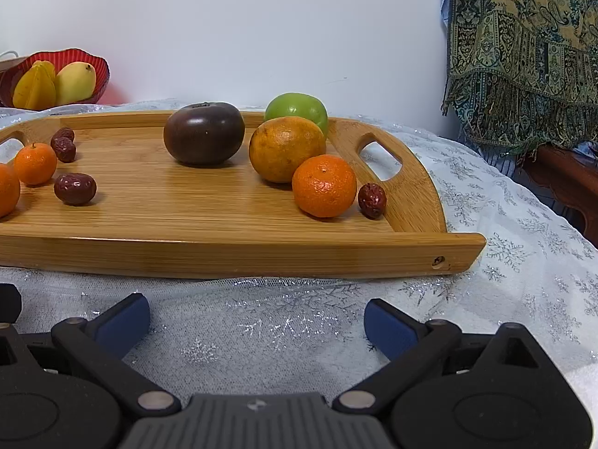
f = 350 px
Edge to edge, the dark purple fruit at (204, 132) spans 6.4 cm.
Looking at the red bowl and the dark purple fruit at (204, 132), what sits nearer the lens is the dark purple fruit.
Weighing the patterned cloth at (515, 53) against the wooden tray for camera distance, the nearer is the wooden tray.
